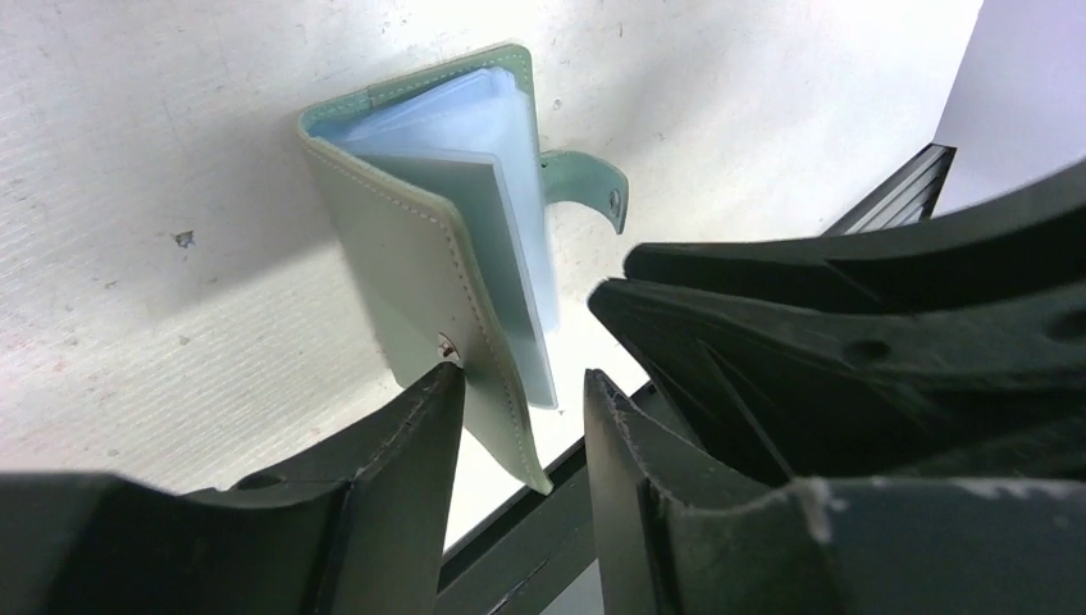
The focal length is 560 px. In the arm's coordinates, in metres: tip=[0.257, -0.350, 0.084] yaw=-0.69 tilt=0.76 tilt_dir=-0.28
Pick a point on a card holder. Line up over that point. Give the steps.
Card holder: pixel (413, 205)
Going straight down, the gripper lands at: (519, 376)
Gap right in the image ≈ -0.020 m
Gap up in the image ≈ 0.052 m
Image right, in the arm's axes = (cos(yaw), sin(yaw)) = (cos(-0.69), sin(-0.69)) = (0.771, -0.637)
Image up, in the arm's axes = (-sin(yaw), cos(yaw)) = (0.637, 0.771)
Move = gap right · image right + gap up · image up = -0.020 · (0.771, -0.637) + 0.052 · (0.637, 0.771) = (0.018, 0.053) m
New position = tip + move = (0.257, -0.350) + (0.018, 0.053) = (0.275, -0.297) m
Length of the move = √(0.018² + 0.053²) = 0.056 m
Already lined up (within 0.02 m)? 0.056 ≥ 0.02, so no
